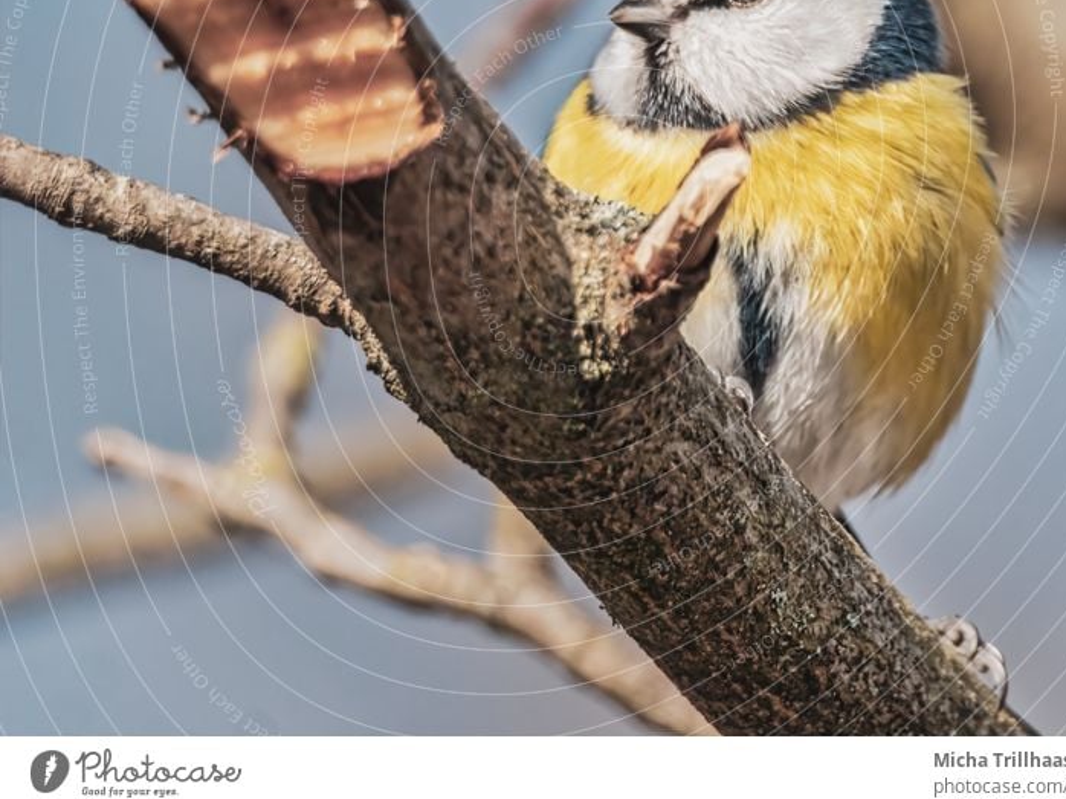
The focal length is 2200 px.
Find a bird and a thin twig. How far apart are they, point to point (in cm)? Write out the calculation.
Bird: pixel (825, 162), depth ≈ 25.1 cm
Thin twig: pixel (414, 573), depth ≈ 25.6 cm
Gap in the image plane ≈ 6.7 cm
Depth gap = 25.6 − 25.1 = 0.5 cm
Straight-line distance = √(gap in the image plane² + depth gap²) = √(6.7² + 0.5²) = 6.7 cm
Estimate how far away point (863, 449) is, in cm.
27.5
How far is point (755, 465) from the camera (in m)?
0.203
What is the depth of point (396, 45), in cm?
17.4
